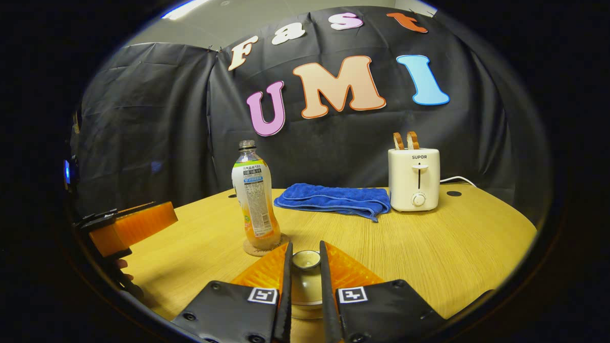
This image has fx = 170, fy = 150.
The spot at <255, 98> is how far from the camera?
0.822 m.
Estimate the camera's range to the spot at <263, 280>.
0.076 m.
Do you think the spot at <382, 215> or the spot at <218, 163> is closer to the camera?
The spot at <382, 215>.
Tell me the distance from the viewpoint to the spot at <426, 100>.
0.463 m.
